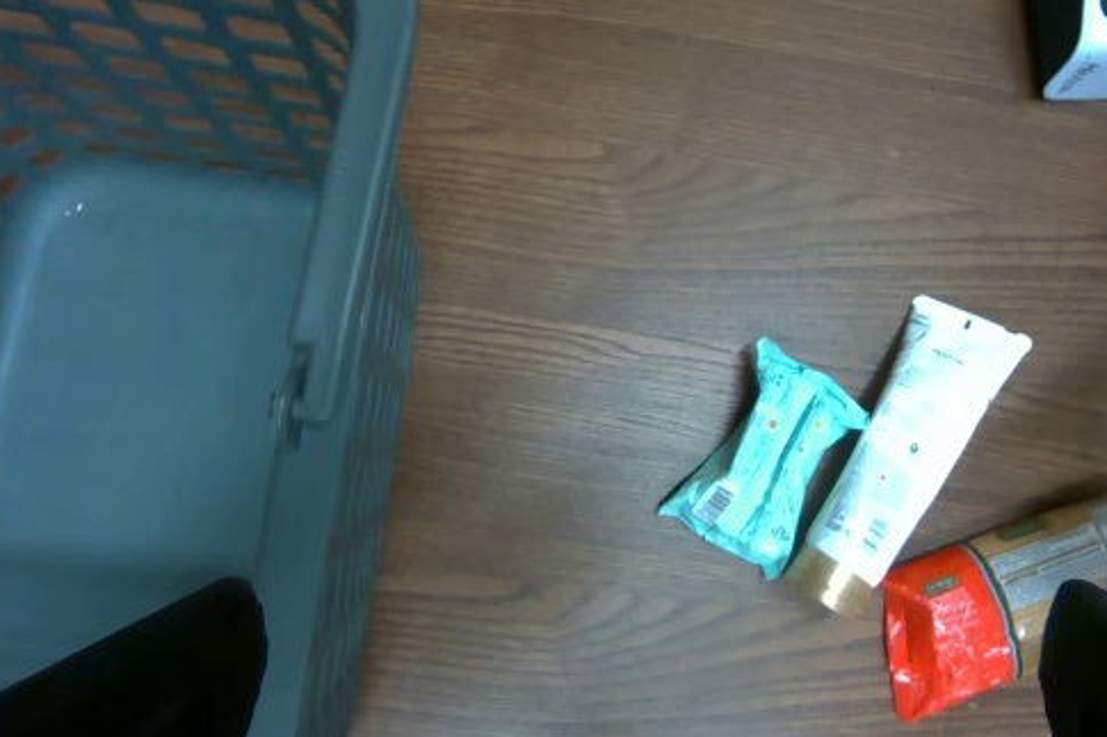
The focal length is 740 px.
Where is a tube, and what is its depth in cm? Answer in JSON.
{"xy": [962, 354], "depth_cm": 46.3}
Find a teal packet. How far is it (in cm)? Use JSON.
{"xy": [738, 500], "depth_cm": 44.3}
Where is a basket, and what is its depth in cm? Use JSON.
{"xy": [165, 249], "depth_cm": 45.1}
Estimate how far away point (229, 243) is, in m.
0.455
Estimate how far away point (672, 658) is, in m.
0.454
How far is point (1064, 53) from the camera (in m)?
0.495
